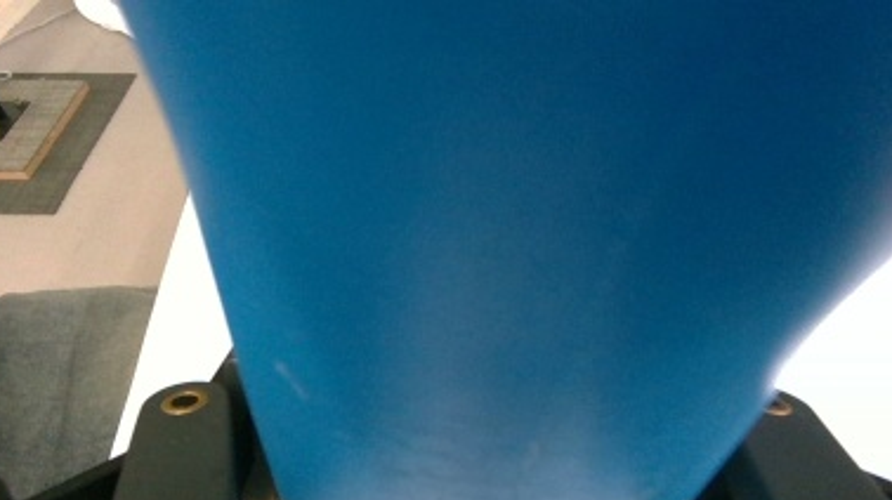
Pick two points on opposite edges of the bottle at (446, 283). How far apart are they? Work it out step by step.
Real span ≈ 6.0 cm
Opposite edges: (218, 283), (857, 283)
Apparent span = 857 − 218 = 639 px
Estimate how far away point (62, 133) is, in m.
1.350
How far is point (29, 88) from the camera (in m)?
1.436
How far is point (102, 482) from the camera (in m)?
0.070
